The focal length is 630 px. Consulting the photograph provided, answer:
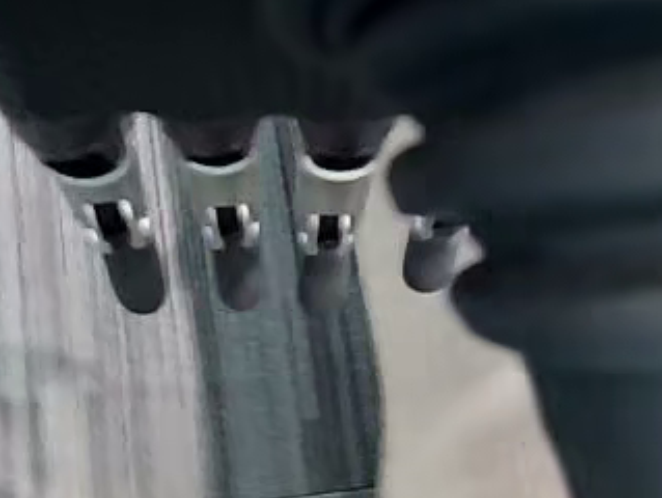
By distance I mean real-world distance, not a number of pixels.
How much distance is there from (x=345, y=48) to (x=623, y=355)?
4.1 cm

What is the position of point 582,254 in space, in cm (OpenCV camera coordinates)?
(2.3, 0.1, 6.1)

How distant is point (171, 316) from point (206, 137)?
0.456m

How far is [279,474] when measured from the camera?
532mm

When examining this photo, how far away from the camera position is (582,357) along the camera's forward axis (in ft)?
0.205

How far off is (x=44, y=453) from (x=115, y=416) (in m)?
0.064

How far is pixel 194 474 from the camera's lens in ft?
1.675

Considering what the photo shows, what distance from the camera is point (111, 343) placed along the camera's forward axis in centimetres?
53.0

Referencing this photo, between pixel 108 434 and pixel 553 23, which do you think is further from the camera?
pixel 108 434

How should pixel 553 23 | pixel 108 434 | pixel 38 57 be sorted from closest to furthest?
pixel 553 23 < pixel 38 57 < pixel 108 434

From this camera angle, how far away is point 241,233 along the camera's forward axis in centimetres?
16.4

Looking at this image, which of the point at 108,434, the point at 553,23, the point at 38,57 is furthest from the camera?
the point at 108,434

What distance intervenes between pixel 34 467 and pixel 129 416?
87mm

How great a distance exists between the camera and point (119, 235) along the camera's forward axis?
144mm

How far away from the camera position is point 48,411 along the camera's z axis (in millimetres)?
493

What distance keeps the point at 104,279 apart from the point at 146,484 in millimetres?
186

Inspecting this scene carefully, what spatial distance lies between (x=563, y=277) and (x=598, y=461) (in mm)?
21

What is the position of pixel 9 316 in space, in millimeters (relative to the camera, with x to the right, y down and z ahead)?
(-274, 56, 512)

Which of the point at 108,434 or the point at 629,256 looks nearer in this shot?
the point at 629,256

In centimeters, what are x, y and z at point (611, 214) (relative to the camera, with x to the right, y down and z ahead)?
(2.4, -0.3, 5.8)

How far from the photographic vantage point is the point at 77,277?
1.780 ft

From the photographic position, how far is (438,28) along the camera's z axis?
6.2 cm

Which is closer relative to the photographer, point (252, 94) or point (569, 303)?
point (569, 303)
